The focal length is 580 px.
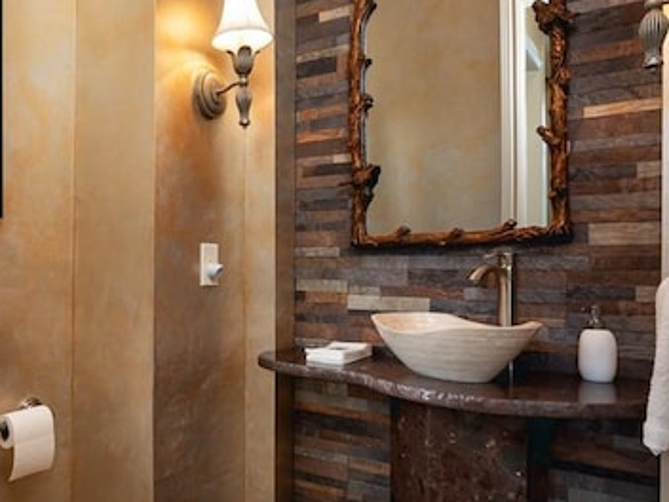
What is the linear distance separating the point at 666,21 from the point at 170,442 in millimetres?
1553

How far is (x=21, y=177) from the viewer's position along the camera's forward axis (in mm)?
1571

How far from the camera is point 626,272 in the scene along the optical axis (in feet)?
5.49

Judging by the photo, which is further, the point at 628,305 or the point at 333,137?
the point at 333,137

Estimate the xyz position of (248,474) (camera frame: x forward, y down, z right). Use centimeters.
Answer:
(198, 79, -31)

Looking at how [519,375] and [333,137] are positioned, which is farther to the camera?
[333,137]

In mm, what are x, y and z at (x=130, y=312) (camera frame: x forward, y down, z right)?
(1606, 180, -597)

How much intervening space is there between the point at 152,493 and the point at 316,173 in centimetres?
118

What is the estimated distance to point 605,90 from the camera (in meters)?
1.72

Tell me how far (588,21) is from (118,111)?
4.33 ft

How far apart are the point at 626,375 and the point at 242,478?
47.6 inches

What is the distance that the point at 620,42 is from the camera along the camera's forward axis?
171 centimetres

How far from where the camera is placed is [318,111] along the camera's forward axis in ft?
6.82

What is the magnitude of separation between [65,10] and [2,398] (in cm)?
119

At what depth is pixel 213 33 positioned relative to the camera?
1886 mm

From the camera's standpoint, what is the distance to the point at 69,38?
1733mm

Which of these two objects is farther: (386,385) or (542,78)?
(542,78)

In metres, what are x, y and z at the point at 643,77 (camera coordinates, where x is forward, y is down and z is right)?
(1.68, -0.44, 0.77)

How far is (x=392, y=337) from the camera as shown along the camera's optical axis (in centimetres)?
151

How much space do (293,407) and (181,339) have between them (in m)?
0.59

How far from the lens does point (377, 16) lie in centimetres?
200
